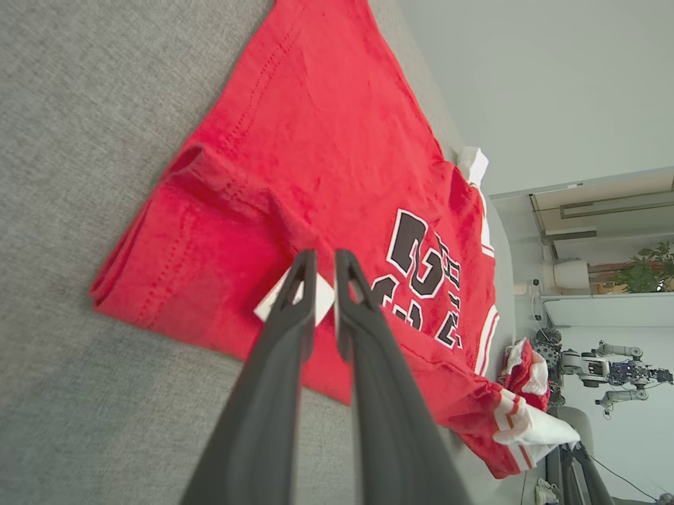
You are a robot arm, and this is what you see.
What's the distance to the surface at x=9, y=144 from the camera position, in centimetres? About 8.4cm
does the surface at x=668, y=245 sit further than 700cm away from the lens No
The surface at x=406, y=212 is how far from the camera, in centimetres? About 24.0cm
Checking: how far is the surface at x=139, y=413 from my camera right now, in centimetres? About 11.9cm
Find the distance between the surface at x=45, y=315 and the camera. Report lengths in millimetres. About 94mm
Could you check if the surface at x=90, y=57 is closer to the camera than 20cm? Yes
